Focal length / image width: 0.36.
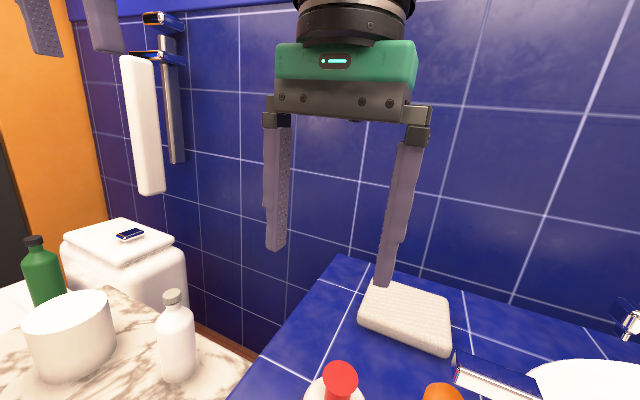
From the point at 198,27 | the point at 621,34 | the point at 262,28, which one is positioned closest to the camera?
the point at 621,34

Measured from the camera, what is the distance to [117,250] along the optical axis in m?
0.878

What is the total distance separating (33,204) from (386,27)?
6.688 ft

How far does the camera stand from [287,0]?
0.855 metres

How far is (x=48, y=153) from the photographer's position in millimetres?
1378

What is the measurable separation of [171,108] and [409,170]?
50.05 inches

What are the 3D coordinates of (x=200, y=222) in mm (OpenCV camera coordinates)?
(-651, 123, 1349)

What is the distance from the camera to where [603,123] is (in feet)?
2.062

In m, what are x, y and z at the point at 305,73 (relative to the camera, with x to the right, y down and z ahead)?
(-0.009, -0.074, 0.146)

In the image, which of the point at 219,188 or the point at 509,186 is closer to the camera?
the point at 509,186

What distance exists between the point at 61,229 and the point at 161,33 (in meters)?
1.312

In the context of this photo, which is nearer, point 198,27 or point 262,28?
point 262,28

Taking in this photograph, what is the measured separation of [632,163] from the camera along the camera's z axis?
24.63 inches

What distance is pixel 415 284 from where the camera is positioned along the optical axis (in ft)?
2.453

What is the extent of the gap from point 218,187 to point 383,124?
83.9cm

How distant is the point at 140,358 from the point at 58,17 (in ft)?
5.992

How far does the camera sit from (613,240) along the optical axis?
678 mm

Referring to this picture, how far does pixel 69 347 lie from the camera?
427 mm

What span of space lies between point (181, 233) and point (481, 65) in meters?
1.571

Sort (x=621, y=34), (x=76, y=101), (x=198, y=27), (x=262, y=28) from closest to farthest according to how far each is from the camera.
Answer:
(x=621, y=34) < (x=262, y=28) < (x=198, y=27) < (x=76, y=101)

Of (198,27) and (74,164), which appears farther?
(74,164)

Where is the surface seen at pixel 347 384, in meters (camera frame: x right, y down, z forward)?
(0.034, 0.230, 0.309)

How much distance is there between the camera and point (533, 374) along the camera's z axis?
1.214 feet
